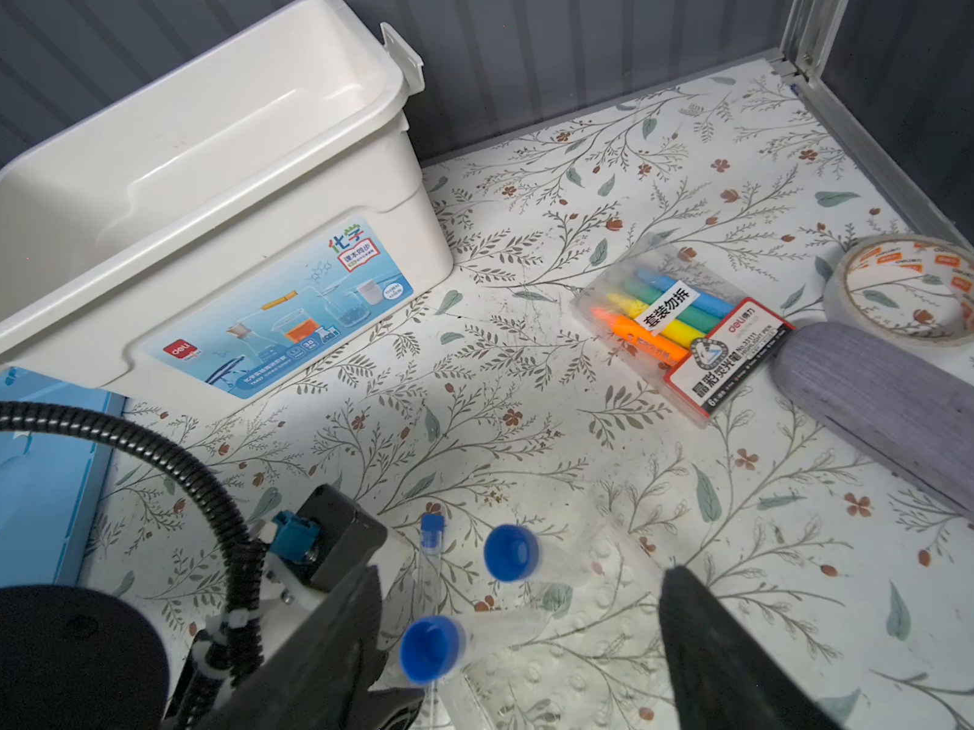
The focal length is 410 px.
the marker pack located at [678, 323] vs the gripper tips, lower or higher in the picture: higher
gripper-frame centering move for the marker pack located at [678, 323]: right by 0.12 meters, then down by 0.03 meters
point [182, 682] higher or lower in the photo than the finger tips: lower
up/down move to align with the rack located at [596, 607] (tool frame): down by 0.16 meters
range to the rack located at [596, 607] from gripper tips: 0.19 meters
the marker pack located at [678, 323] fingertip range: 0.26 meters
